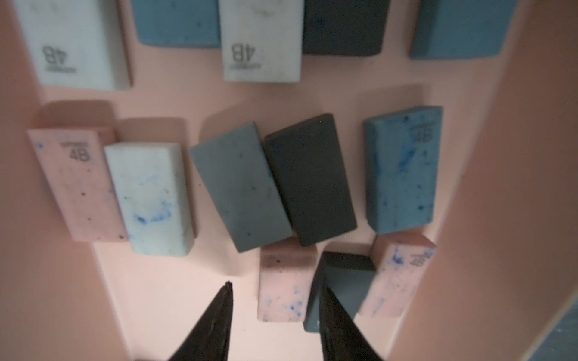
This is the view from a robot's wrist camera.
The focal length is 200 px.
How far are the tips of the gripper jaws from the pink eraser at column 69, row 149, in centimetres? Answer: 9.9
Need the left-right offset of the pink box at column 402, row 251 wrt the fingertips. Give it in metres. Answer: 0.055 to the right
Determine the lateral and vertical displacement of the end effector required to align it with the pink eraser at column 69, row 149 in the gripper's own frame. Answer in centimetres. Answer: 7.5 to the left and 6.5 up
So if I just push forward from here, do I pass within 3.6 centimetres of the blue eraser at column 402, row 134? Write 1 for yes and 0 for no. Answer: 0
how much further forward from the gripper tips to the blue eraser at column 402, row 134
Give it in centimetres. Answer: 0.9
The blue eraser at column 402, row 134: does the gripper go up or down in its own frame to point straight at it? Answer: up
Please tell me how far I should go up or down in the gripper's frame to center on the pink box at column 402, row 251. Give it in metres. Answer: 0.020 up
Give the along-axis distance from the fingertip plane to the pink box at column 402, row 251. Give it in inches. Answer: 0.3
